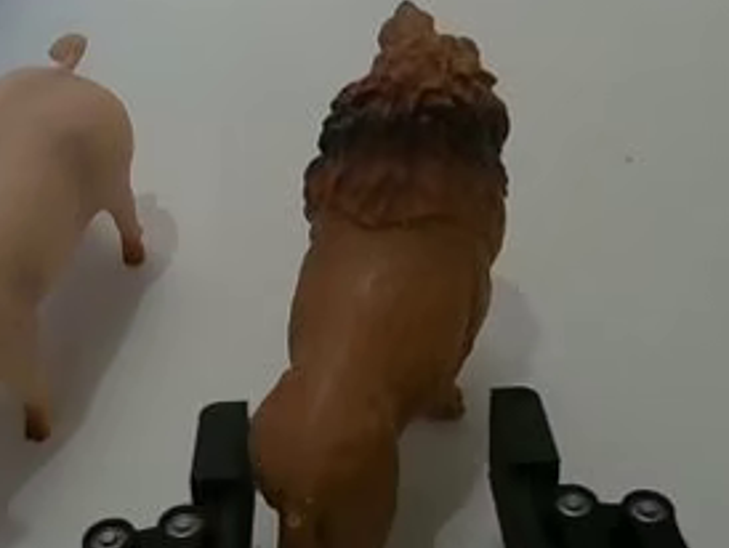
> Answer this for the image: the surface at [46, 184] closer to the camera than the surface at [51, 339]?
Yes.
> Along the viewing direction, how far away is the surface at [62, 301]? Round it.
9 inches.
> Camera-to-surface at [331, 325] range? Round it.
6 inches.
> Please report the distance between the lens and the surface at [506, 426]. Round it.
6 inches.
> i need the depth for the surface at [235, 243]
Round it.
9 inches.
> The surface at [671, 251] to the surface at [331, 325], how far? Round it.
4 inches.
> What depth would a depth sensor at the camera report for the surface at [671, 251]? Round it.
9 inches.
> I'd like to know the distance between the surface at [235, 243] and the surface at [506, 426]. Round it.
4 inches.
